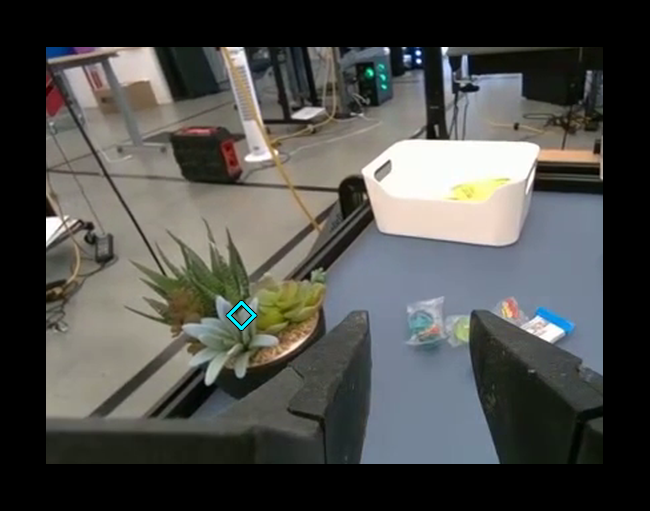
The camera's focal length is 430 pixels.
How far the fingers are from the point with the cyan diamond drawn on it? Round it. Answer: 8 in.
